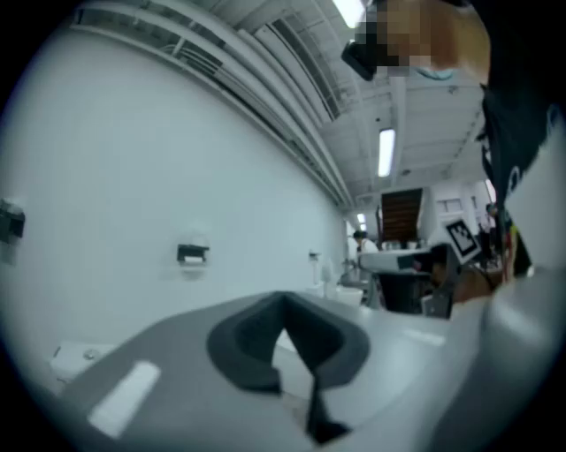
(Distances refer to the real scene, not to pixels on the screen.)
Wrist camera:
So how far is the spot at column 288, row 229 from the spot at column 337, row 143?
Approx. 182.6 cm.
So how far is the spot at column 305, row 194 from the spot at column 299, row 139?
Approx. 93.2 cm.
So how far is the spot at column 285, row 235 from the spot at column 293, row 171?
Approx. 102.2 cm.
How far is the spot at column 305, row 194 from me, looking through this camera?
Approx. 230.7 cm.
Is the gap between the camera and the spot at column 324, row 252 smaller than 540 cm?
Yes.
